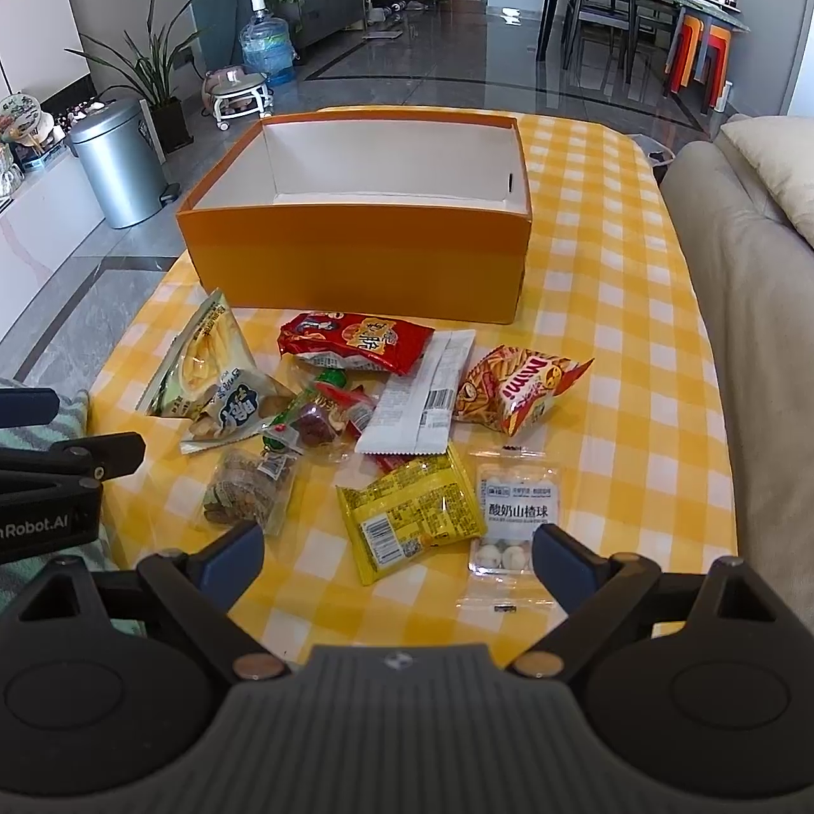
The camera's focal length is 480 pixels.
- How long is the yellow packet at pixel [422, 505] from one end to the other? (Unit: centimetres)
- 8.6cm
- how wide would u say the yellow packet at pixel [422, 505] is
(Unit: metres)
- 0.056m
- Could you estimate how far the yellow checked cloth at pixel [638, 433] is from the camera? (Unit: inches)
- 13.5in
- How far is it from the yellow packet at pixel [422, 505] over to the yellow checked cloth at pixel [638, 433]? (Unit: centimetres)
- 18.4cm
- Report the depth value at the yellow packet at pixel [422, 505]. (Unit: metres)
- 0.297m
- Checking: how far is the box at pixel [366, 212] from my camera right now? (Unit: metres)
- 0.331m
